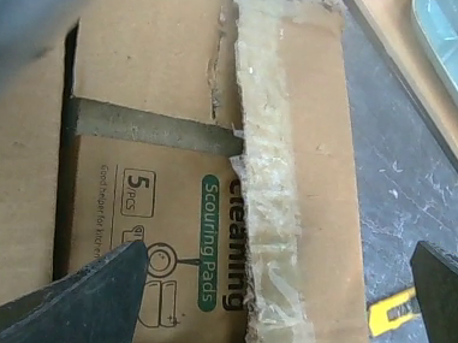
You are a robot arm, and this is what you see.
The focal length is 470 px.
- If we only count the gripper's forward direction, how far is the yellow cutter at x=390, y=313 from the fingertips (millimeters)?
- Something like 80 millimeters.
- How far in front of the end effector tip, along its axis, is the box at x=155, y=90 (millimeters)?
- That'd be 53 millimeters.
- Please check if the fingers are aligned to the box at x=155, y=90 within 20 millimeters.
- no
